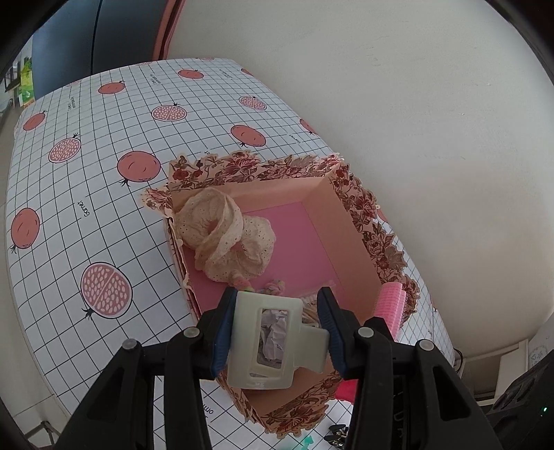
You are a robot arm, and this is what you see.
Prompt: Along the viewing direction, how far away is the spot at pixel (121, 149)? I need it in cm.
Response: about 24.6 cm

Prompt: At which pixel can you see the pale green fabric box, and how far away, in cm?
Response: not in frame

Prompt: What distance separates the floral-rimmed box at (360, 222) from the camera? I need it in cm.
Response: about 27.0 cm

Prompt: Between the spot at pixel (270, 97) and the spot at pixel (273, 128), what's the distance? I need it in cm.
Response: about 15.8 cm

